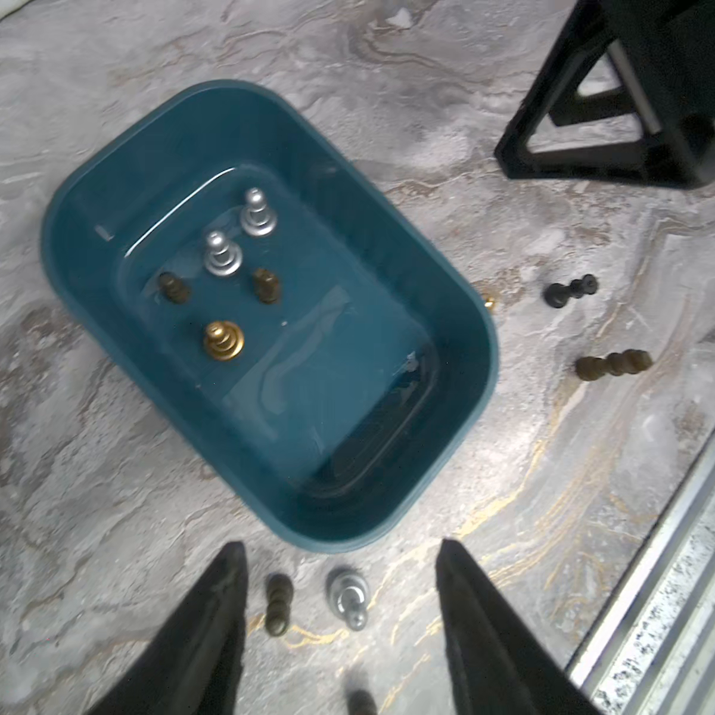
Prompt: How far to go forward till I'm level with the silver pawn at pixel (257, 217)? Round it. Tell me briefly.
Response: 0.22m along the approach axis.

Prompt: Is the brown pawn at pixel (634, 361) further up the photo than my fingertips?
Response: Yes.

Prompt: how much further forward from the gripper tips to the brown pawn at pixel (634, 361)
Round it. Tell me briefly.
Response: 0.16m along the approach axis.

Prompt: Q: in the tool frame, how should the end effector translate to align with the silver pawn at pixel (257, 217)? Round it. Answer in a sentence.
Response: The offset is 0.06m to the left and 0.03m up.

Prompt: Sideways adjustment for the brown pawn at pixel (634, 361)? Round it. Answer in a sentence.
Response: That's 0.18m to the right.

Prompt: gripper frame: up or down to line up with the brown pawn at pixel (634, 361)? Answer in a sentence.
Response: In the tool frame, the vertical direction toward the brown pawn at pixel (634, 361) is down.

